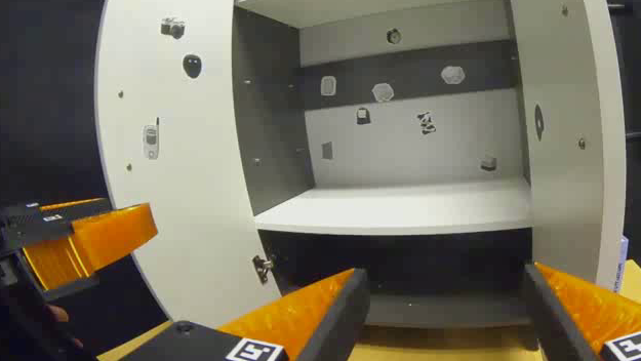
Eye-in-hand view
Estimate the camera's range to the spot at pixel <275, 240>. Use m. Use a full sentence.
Relative to the camera, the spot at pixel <275, 240> sits at a depth of 0.677 m.
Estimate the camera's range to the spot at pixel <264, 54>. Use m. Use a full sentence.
Relative to the camera, the spot at pixel <264, 54> sits at a depth of 0.659 m.
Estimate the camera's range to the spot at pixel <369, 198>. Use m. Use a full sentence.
Relative to the camera, the spot at pixel <369, 198> sits at a depth of 0.666 m.
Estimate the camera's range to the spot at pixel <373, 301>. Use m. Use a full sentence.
Relative to the camera, the spot at pixel <373, 301> sits at a depth of 0.608 m.
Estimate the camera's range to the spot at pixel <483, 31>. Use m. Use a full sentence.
Relative to the camera, the spot at pixel <483, 31> sits at a depth of 0.584 m.
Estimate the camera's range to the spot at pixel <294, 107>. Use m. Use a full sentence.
Relative to the camera, the spot at pixel <294, 107> sits at a depth of 0.784 m.
